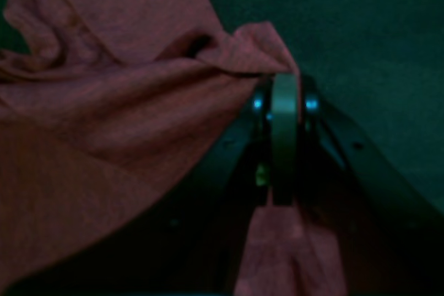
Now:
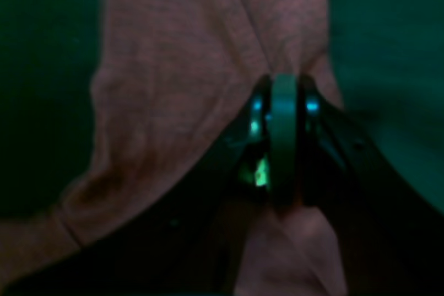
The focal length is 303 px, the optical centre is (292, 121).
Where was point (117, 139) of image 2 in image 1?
hidden
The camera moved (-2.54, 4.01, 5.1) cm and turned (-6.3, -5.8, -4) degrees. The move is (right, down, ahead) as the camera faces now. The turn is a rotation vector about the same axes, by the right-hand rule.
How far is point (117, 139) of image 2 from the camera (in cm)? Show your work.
In image 1: hidden, so can't triangulate
Depth by eye ≈ 13.2 cm
